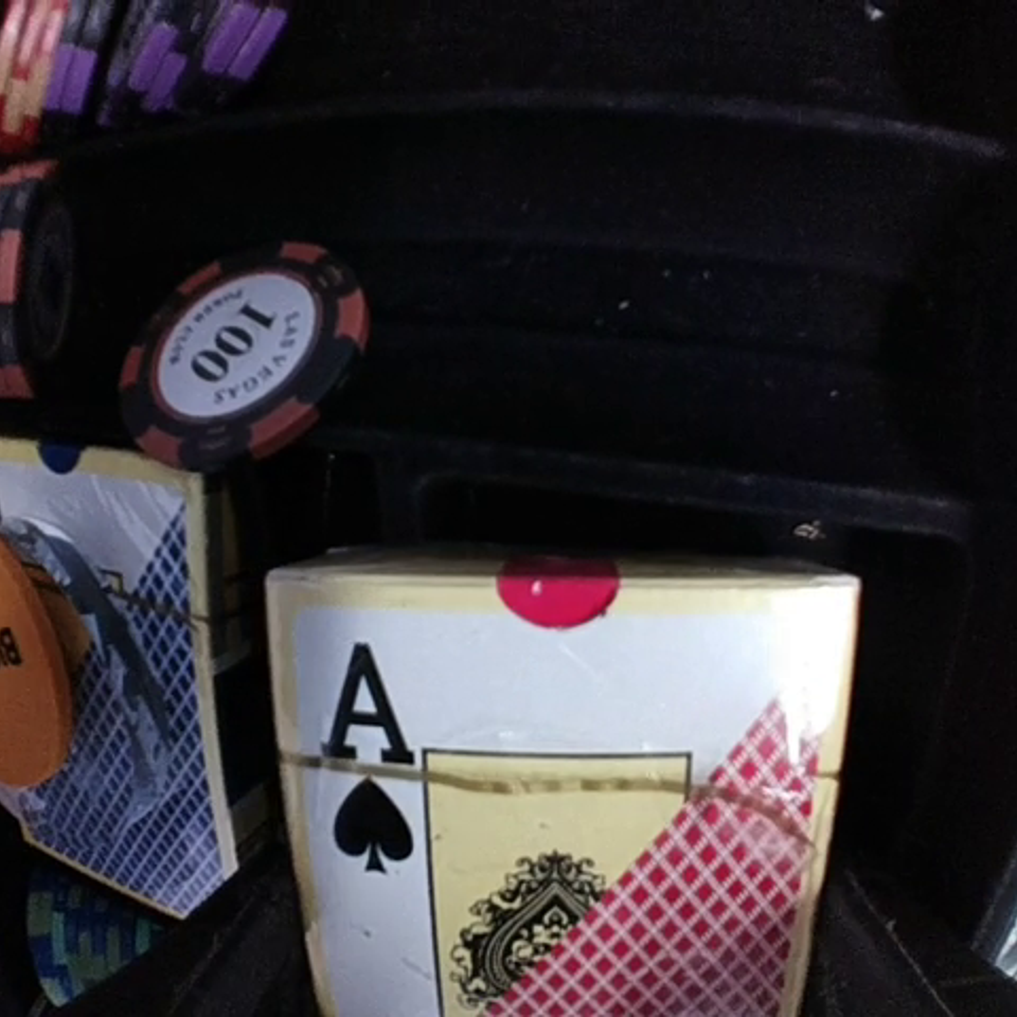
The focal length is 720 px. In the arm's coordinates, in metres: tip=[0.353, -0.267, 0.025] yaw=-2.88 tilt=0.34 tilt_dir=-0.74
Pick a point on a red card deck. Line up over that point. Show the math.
Red card deck: at (564, 806)
Spot straight below the gripper: (559, 863)
Offset right in the picture ≈ 0.004 m
Offset up in the picture ≈ 0.022 m
Picture right, in the arm's axes = (cos(yaw), sin(yaw)) = (cos(-2.88), sin(-2.88)) = (-0.966, -0.259)
Picture up, in the arm's axes = (-sin(yaw), cos(yaw)) = (0.259, -0.966)
Move = offset right × picture right + offset up × picture up = 0.004 × (-0.966, -0.259) + 0.022 × (0.259, -0.966) = (0.002, -0.022) m
Goal = tip + move = (0.353, -0.267) + (0.002, -0.022) = (0.355, -0.289) m
Distance to move = √(0.002² + (-0.022)²) = 0.022 m
Lined up already (within 0.02 m)? 0.022 ≥ 0.02, so no
